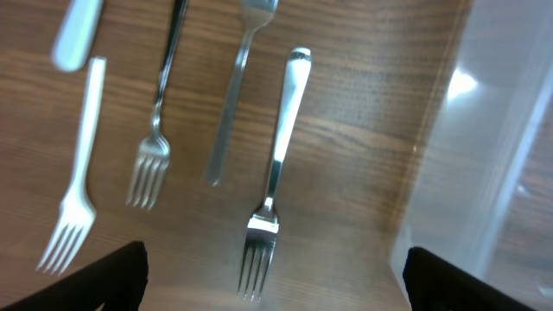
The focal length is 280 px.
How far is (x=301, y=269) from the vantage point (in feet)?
0.760

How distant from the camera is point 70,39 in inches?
8.08

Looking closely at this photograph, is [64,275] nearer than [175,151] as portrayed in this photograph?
No

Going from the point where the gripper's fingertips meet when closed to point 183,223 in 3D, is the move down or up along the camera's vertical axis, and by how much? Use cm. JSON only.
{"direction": "down", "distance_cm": 2.1}

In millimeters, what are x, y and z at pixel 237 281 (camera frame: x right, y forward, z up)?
(-34, 236, -105)

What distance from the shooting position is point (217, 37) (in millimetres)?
205

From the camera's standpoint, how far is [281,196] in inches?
8.76

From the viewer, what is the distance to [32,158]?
8.91 inches

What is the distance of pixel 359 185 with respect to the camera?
0.218m

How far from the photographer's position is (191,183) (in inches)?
8.81

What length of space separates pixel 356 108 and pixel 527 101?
0.125m

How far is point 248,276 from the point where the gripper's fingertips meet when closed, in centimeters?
15.7

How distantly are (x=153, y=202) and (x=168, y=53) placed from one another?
0.385 feet

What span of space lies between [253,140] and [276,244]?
8.6 centimetres

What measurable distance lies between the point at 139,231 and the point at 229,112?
0.411 ft

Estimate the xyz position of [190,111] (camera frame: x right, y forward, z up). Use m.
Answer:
(-0.067, 0.215, 0.035)

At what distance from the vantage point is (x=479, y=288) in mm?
65

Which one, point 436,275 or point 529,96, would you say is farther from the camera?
point 529,96

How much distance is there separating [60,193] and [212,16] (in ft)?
0.617

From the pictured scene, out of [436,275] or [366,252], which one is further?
[366,252]

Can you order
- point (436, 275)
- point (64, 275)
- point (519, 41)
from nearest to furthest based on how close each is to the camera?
point (436, 275) < point (519, 41) < point (64, 275)

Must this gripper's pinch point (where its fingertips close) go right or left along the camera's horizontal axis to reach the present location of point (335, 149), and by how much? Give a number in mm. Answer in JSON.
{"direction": "right", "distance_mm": 45}

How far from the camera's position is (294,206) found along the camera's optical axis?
0.223 meters

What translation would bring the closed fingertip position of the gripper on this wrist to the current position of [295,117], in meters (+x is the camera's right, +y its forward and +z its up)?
(0.014, 0.117, 0.063)

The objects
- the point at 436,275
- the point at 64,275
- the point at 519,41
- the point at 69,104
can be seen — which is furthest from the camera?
the point at 64,275

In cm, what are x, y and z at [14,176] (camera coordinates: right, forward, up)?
(-21.8, 22.9, -1.7)

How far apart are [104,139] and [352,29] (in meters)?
0.208
